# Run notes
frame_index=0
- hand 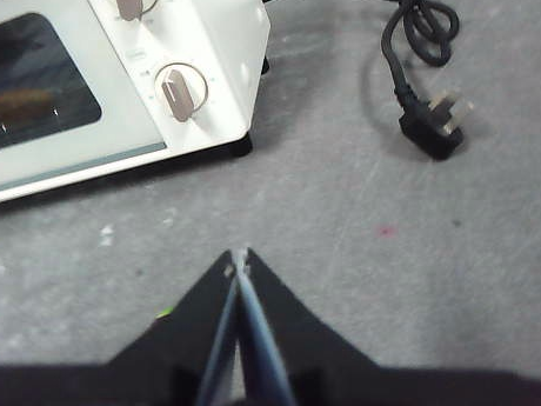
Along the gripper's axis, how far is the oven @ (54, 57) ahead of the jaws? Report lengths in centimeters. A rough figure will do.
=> 25 centimeters
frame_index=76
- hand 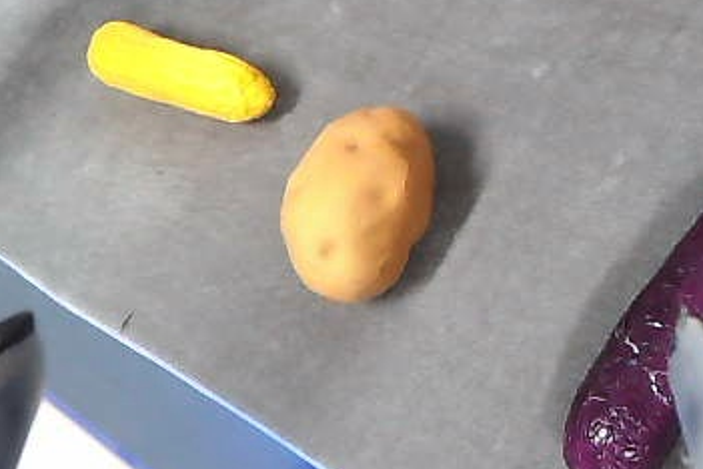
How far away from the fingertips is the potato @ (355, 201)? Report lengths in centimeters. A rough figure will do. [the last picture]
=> 25 centimeters
